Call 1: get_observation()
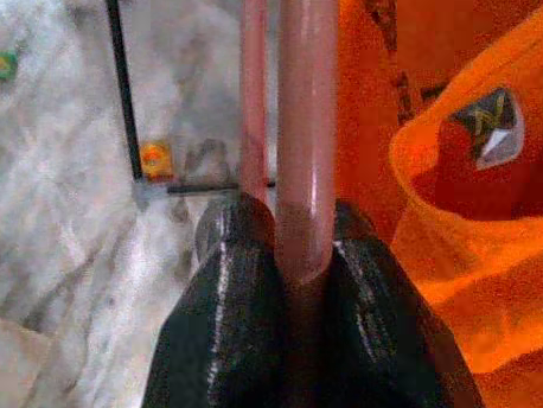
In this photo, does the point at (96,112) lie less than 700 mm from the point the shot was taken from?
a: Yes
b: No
b

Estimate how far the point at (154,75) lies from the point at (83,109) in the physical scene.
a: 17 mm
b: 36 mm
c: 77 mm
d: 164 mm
d

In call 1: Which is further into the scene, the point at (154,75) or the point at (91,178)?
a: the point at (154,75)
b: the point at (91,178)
a

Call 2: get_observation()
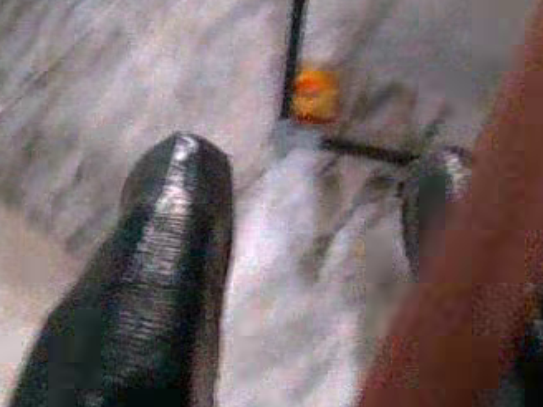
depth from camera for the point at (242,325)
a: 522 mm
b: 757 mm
b

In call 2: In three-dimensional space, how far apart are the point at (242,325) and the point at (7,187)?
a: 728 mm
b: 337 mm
b

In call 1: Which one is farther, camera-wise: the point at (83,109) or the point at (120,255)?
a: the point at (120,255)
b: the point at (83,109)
b

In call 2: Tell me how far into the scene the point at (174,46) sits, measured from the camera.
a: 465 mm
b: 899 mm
b

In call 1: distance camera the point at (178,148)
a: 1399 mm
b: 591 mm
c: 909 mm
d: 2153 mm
c

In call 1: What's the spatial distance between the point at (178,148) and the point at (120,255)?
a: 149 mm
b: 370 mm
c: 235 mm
c

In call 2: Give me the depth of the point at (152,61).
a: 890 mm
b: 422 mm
a

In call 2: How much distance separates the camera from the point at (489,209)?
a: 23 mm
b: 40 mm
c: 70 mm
c

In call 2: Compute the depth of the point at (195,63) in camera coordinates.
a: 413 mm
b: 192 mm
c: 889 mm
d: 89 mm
c

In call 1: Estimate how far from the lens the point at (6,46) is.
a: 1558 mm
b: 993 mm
b

